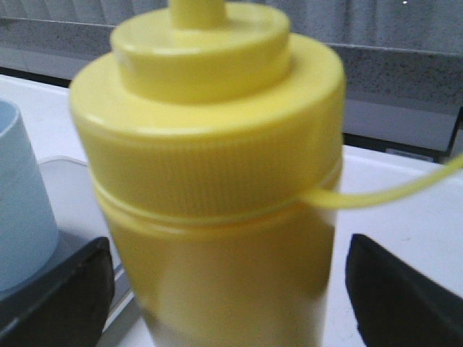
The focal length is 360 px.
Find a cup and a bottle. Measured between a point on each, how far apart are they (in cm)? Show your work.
Cup: at (30, 234), depth ~ 18.3 cm
Bottle: at (207, 118), depth ~ 6.2 cm
Difference across the image ~ 10.7 cm
Depth difference = 18.3 - 6.2 = 12.1 cm
Total distance = sqrt(difference across the image**2 + depth difference**2) = sqrt(10.7**2 + 12.1**2) = 16.2 cm
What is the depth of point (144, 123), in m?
0.063
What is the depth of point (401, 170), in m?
0.308
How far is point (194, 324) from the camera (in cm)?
8.8
